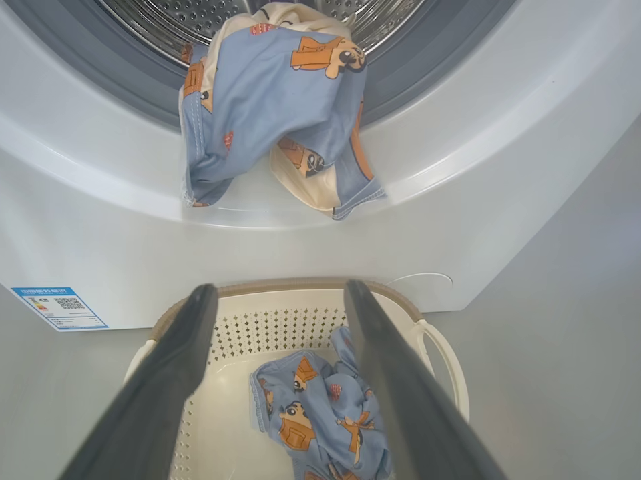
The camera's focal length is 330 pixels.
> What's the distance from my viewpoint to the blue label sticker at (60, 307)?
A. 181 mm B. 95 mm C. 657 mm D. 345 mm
D
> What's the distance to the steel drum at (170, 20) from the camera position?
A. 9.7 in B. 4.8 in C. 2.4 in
A
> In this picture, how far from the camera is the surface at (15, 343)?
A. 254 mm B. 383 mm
B
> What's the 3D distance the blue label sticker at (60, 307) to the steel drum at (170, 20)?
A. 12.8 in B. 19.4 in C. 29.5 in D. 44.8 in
A
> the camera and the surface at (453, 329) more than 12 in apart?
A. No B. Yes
B
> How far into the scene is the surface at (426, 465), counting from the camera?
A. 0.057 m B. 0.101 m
A
